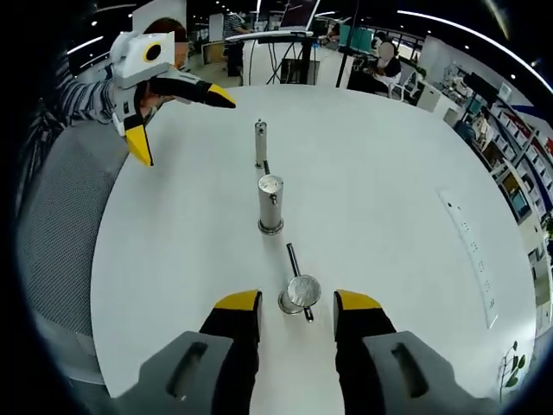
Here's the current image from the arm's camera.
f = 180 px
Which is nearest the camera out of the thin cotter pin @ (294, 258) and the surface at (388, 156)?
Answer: the thin cotter pin @ (294, 258)
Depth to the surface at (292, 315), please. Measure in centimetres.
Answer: 14.2cm
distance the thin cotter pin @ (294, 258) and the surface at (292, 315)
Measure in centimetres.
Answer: 5.3cm
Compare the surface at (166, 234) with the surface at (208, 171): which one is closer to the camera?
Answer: the surface at (166, 234)
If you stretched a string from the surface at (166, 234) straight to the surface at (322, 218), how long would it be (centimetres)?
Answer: 17.8cm
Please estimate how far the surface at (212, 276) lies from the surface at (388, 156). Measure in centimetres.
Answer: 32.8cm
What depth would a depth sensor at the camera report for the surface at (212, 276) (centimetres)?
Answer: 15.5cm
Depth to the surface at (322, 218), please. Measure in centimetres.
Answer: 20.1cm
